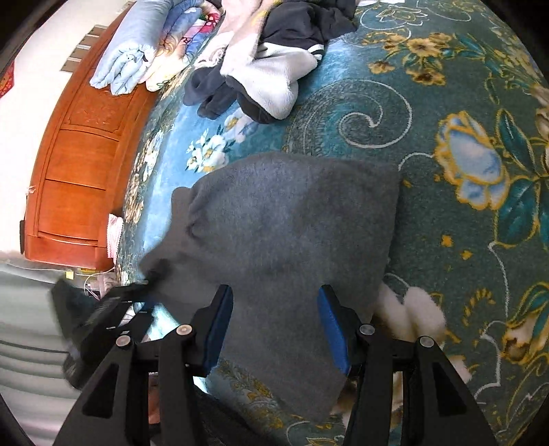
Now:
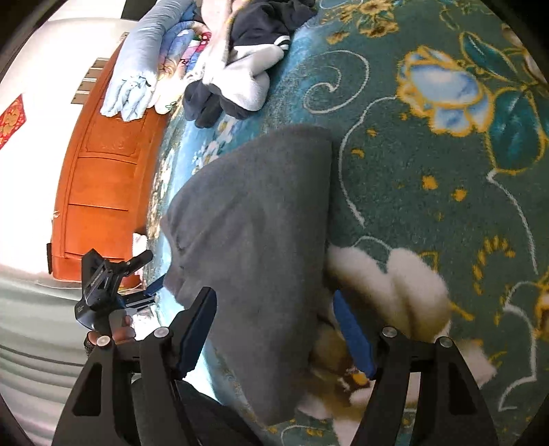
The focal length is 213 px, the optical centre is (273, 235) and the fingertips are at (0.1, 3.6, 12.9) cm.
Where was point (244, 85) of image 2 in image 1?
[277, 91]
